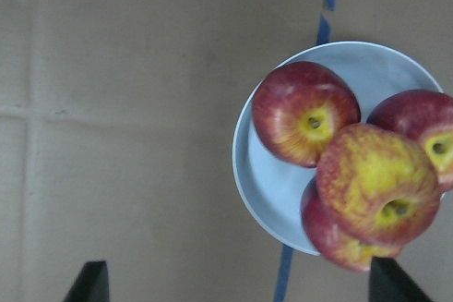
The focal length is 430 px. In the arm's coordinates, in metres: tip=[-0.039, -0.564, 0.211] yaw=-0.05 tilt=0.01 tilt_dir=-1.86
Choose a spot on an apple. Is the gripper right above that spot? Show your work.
Apple: at (304, 102)
Spot straight below the gripper: (221, 155)
Gap right in the picture ≈ 0.055 m
Gap up in the picture ≈ 0.051 m
Picture right, in the arm's axes = (cos(yaw), sin(yaw)) = (cos(-0.05), sin(-0.05)) = (0.999, -0.050)
Picture up, in the arm's axes = (-sin(yaw), cos(yaw)) = (0.050, 0.999)
Move = gap right × picture right + gap up × picture up = 0.055 × (0.999, -0.050) + 0.051 × (0.050, 0.999) = (0.057, 0.048) m
New position = tip + move = (-0.039, -0.564) + (0.057, 0.048) = (0.018, -0.516) m
Length of the move = √(0.057² + 0.048²) = 0.075 m
Lined up (within 0.02 m)? 0.075 ≥ 0.02, so no
